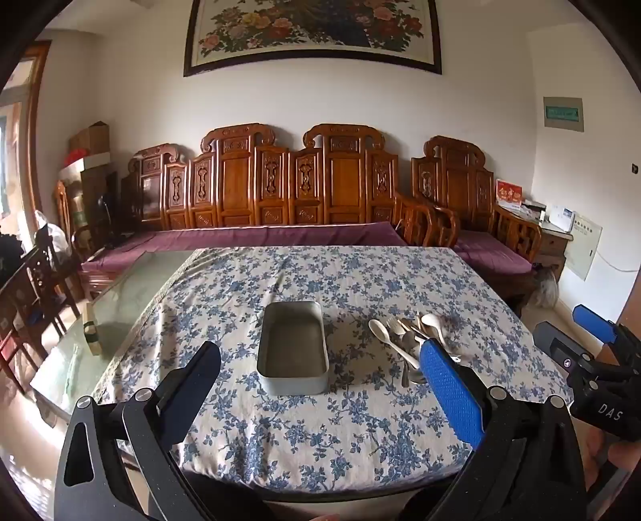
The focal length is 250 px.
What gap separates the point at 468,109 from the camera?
1.28 m

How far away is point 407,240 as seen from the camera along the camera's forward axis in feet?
4.26

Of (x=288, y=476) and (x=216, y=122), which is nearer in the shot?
(x=288, y=476)

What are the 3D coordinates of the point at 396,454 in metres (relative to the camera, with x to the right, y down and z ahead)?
(0.114, 0.274, 0.285)

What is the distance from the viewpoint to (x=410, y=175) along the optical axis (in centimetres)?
151.8

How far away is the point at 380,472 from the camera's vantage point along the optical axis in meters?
0.26

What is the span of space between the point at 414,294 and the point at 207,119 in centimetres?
167.4

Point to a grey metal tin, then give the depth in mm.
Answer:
[293,348], 491 mm

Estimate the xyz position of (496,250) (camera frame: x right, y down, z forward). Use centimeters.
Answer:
(104.9, -13.4, 118.6)

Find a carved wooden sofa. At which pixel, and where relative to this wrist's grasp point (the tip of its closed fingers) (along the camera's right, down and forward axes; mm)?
(280, 192), offset (-253, -541, 1365)

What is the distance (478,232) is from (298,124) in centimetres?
143.3

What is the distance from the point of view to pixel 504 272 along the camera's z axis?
104.1 centimetres

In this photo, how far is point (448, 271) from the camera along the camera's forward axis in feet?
2.55

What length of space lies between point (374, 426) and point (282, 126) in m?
1.64

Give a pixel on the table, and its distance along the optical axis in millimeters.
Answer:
(360, 433), 324 millimeters

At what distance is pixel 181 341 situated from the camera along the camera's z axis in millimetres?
486

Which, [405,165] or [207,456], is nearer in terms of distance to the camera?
[207,456]

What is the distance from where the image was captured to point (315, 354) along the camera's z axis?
47.7 centimetres

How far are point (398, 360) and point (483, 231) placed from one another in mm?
1590

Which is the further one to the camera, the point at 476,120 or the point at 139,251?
the point at 476,120

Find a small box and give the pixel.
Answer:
[91,333]
